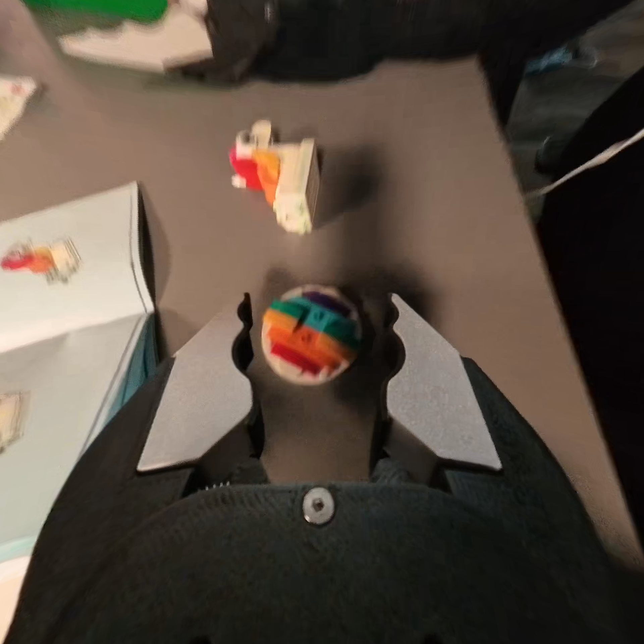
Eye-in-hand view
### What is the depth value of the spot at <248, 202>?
218mm

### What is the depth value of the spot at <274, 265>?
196mm

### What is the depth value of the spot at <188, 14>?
198mm

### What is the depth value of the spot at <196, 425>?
69mm

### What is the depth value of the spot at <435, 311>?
177mm

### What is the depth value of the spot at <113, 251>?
198mm

